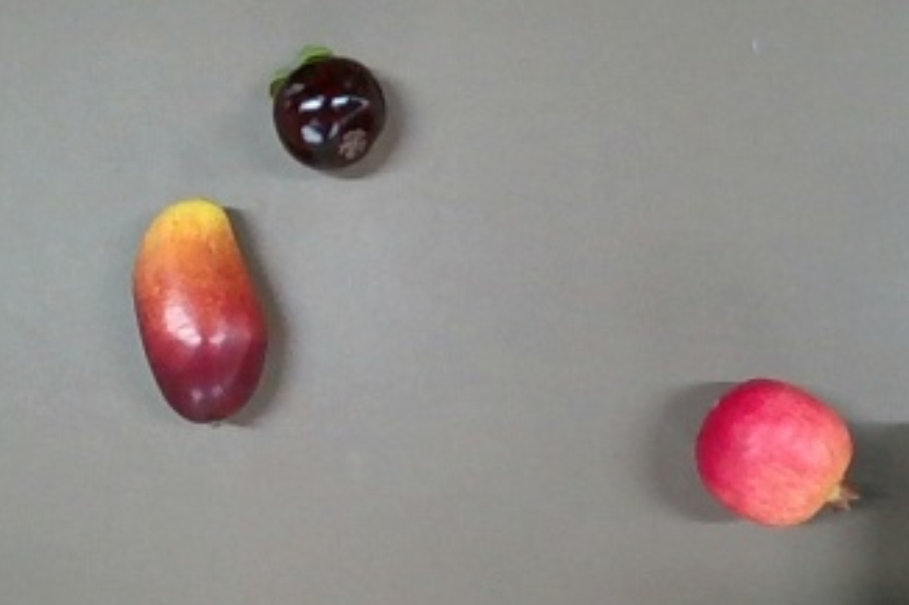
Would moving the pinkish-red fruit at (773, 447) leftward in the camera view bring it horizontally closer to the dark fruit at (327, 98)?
yes

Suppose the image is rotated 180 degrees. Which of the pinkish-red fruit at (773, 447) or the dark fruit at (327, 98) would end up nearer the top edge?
the pinkish-red fruit

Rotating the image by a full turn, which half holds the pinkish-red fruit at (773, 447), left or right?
right

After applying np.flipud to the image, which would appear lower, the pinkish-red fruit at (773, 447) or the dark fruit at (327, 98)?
the dark fruit

